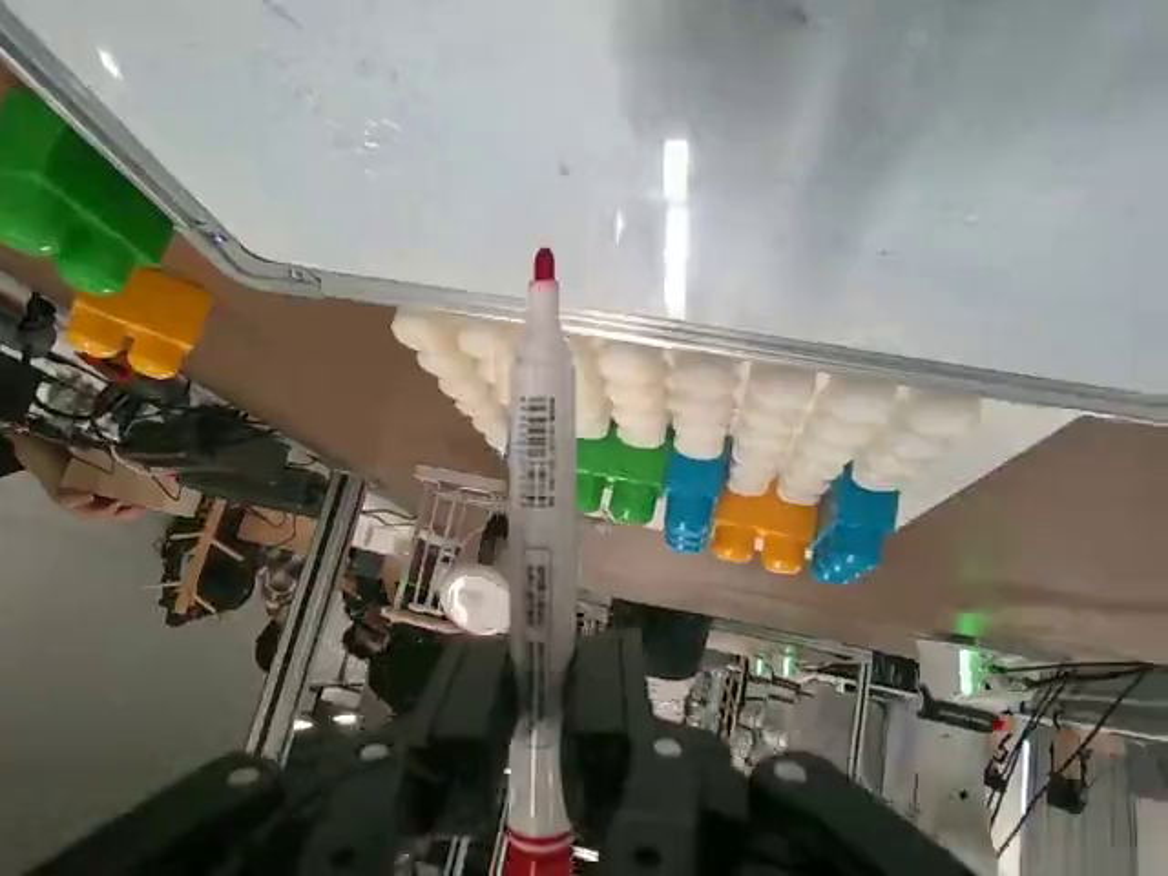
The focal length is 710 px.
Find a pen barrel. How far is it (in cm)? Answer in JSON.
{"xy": [531, 548], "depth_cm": 12.6}
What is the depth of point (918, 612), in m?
1.001
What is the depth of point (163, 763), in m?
3.911
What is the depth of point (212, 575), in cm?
167.6
